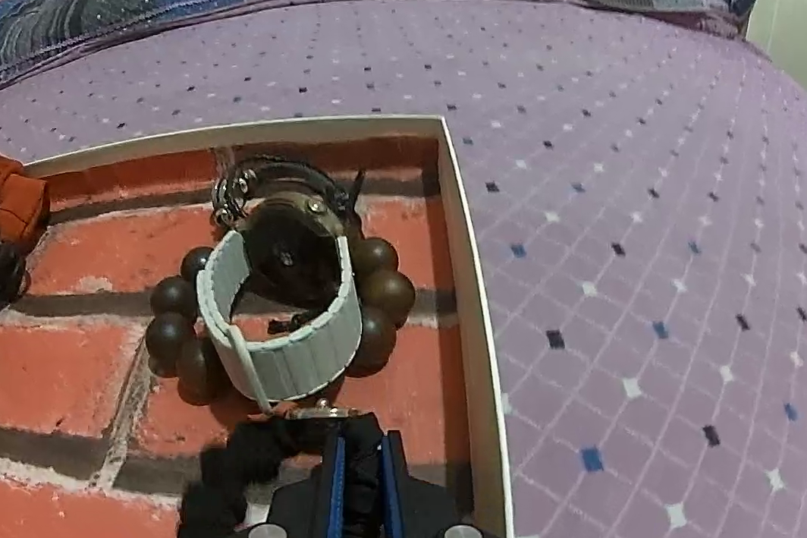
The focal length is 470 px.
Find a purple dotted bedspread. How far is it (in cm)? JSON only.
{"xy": [725, 299], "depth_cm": 17.0}
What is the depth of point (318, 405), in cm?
14.1
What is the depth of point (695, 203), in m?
0.219
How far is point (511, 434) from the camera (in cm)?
14.1
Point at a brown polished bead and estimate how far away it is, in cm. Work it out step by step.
Pixel: (379, 333)
Edges: (368, 374), (382, 310)
Span in pixels = √((382 - 368)² + (374 - 310)²) = 66 px
Physical span ≈ 2.1 cm
Depth = focal length × physical span / span in pixels = 470 × 2.1 / 66 = 15.0 cm
